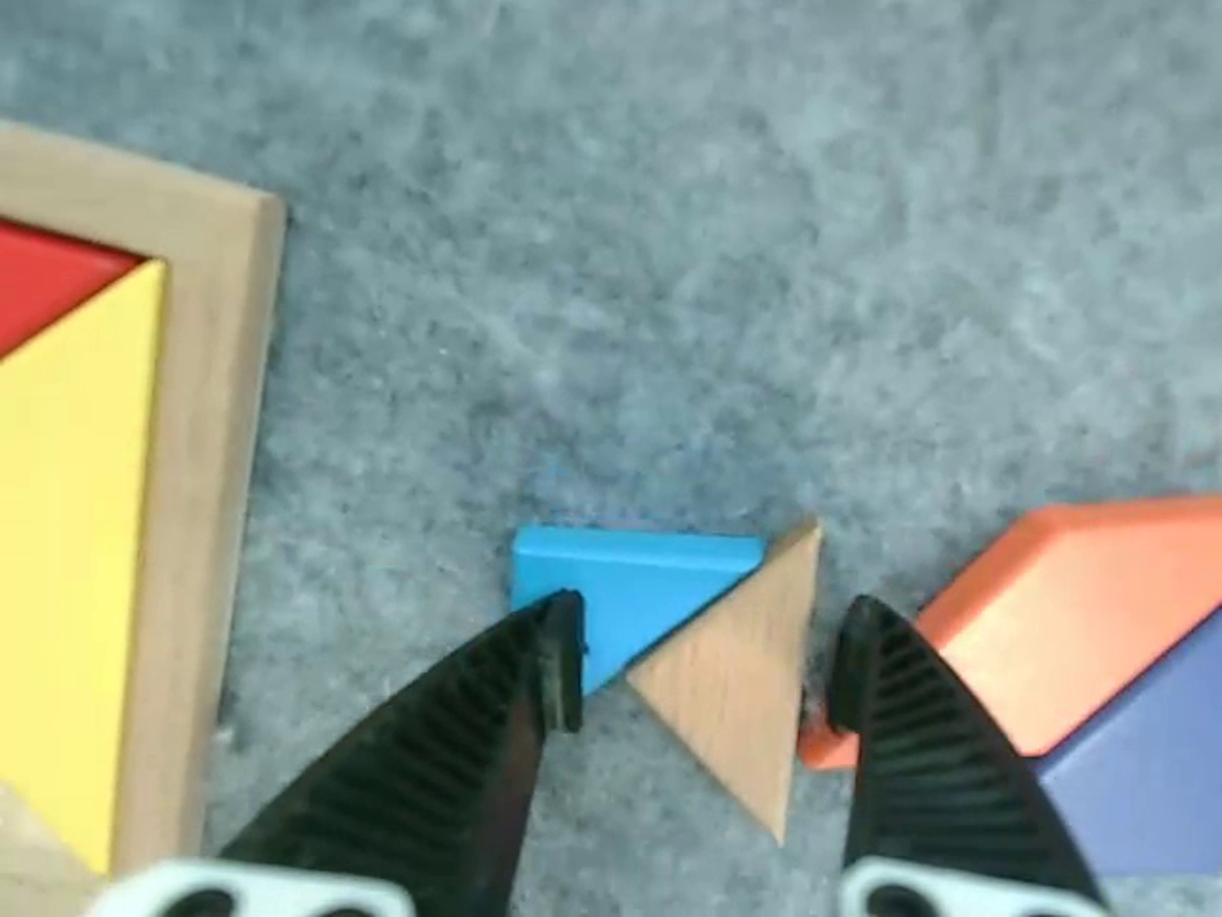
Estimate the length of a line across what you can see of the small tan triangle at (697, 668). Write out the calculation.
Actual span ≈ 2.2 cm
Endpoints: (639, 662), (801, 681)
Apparent span = √((801 − 639)² + (681 − 662)²) = 163 px
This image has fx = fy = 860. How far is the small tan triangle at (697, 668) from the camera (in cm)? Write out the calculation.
Distance = focal length × actual span / apparent span = 860 × 2.2 / 163 = 11.6 cm
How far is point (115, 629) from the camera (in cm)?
11.9
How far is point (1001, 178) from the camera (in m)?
0.11
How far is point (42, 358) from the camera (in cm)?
10.6
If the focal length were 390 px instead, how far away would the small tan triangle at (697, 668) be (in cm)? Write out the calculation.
Distance = focal length × actual span / apparent span = 390 × 2.2 / 163 = 5.3 cm
